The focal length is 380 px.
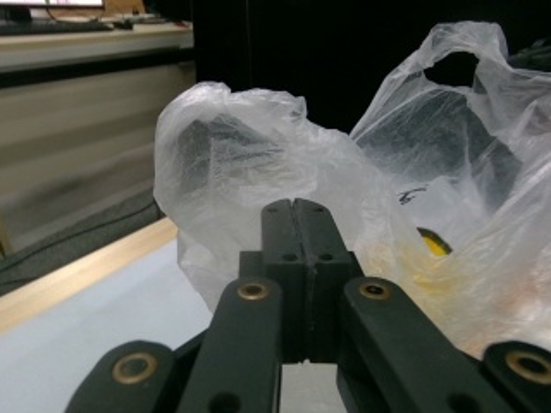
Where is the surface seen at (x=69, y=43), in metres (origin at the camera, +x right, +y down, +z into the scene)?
(-0.602, -0.477, 1.058)

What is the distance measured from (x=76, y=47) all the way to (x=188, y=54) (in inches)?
17.28

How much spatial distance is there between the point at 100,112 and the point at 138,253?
1.311 meters

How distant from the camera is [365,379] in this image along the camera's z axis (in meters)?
0.070

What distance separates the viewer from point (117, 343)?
0.331 meters

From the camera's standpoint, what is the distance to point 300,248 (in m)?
0.090

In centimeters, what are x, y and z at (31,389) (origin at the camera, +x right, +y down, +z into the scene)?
(-19.5, 14.7, 28.6)

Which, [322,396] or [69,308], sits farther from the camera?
[69,308]

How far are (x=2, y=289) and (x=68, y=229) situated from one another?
1.274ft

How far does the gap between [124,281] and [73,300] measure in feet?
0.174

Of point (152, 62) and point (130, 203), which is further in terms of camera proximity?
point (130, 203)

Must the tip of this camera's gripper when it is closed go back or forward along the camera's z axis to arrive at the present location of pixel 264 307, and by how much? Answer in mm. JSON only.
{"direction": "back", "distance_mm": 45}

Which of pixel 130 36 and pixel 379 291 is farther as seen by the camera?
pixel 130 36

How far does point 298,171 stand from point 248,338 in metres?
0.089

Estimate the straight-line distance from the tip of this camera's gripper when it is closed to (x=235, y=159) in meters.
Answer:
0.038

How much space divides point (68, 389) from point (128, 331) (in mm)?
67

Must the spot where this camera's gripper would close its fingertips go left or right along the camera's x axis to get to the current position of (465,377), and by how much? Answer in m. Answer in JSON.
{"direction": "right", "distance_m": 0.022}

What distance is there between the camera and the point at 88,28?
1.193 metres

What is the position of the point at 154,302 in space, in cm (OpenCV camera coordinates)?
(-12.5, 9.8, 37.6)

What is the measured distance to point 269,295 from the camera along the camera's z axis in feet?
0.236

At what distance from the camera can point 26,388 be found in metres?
0.287

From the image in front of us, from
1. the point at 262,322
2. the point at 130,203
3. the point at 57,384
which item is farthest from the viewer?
the point at 130,203

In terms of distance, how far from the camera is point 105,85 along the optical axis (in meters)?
1.520

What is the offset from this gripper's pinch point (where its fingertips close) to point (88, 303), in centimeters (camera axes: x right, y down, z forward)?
(-19.2, 9.0, 25.1)

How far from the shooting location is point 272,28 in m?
1.206

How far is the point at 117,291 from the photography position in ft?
1.259

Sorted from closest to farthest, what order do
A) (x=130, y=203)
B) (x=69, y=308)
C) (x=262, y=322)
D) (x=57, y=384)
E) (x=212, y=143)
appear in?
(x=262, y=322) → (x=212, y=143) → (x=57, y=384) → (x=69, y=308) → (x=130, y=203)
